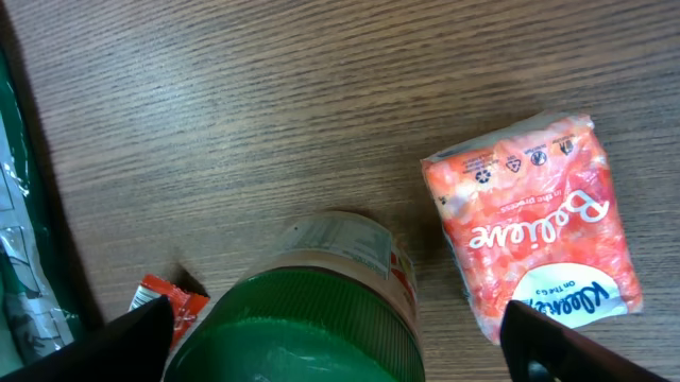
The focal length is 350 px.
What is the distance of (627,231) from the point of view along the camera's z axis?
13.4 centimetres

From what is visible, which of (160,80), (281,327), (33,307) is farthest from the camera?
(33,307)

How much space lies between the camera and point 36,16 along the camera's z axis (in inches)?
6.28

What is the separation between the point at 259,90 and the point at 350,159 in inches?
1.93

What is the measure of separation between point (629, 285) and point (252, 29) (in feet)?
0.556

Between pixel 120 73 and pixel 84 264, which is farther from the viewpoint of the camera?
pixel 84 264

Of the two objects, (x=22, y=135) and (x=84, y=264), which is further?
(x=84, y=264)

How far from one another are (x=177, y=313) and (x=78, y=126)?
0.105 m

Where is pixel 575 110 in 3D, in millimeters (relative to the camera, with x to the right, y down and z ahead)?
(90, -30, 128)

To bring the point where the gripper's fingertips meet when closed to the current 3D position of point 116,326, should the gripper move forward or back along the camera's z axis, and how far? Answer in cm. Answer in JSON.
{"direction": "back", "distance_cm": 2.1}

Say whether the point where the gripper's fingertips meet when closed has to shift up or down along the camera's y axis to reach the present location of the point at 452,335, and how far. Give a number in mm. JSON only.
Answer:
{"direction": "down", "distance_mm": 32}

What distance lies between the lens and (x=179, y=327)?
17.6 centimetres

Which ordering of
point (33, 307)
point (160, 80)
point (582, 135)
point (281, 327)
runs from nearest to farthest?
point (281, 327), point (582, 135), point (160, 80), point (33, 307)

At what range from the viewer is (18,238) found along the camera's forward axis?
17.1 centimetres

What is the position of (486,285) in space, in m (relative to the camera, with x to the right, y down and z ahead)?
(0.053, 0.034, 0.122)

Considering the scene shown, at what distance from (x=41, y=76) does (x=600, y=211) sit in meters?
0.244

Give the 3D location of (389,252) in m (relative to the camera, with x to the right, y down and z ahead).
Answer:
(0.019, 0.022, 0.123)

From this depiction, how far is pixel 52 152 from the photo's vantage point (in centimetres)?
17.5

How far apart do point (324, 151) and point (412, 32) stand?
5.8cm

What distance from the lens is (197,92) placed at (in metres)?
0.154

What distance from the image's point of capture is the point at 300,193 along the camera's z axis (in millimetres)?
155

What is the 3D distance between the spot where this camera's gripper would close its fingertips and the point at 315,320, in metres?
0.021

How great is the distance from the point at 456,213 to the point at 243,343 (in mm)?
78

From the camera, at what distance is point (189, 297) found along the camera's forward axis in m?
0.171

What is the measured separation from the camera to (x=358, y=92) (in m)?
0.141

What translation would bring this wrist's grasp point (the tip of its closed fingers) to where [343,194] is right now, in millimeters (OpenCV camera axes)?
(3, -33, 57)

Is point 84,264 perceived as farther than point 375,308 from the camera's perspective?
Yes
